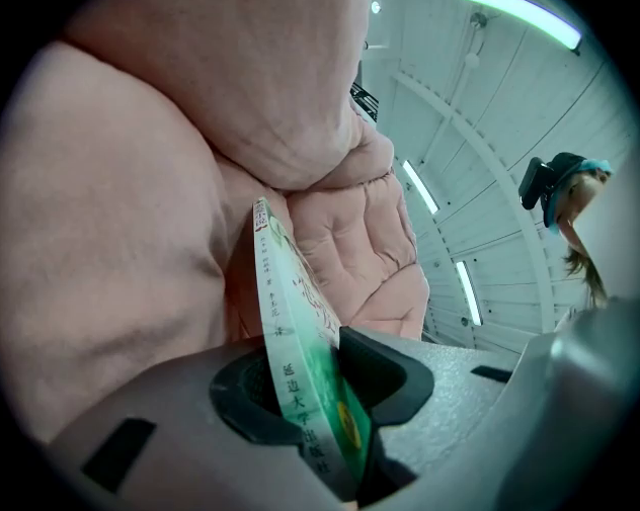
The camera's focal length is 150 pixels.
How far from the camera would you say the point at (x=405, y=287) is?
=> 49 centimetres
Okay, the point at (x=394, y=231) versus the point at (x=334, y=303): which one's closer to the camera?
=> The point at (x=334, y=303)
camera to the point at (x=397, y=148) distance pls
=> 300 centimetres
Please determine how far apart the point at (x=453, y=220) and the point at (x=334, y=303) are.
=> 325 centimetres
